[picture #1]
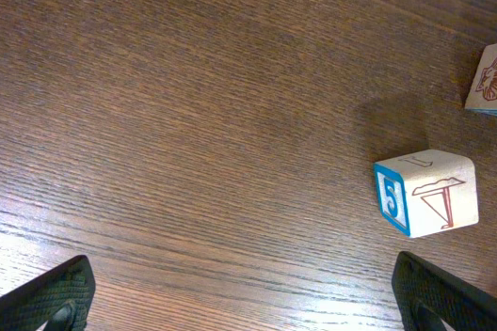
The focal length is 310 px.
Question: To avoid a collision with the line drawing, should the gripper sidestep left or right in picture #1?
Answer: left

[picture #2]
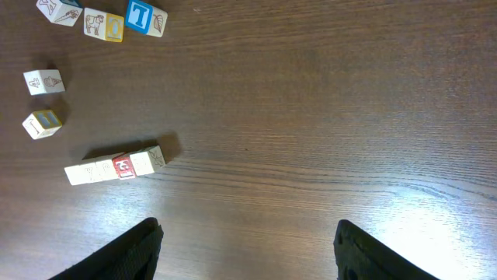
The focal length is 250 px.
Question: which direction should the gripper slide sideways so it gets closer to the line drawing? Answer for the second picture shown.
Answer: left

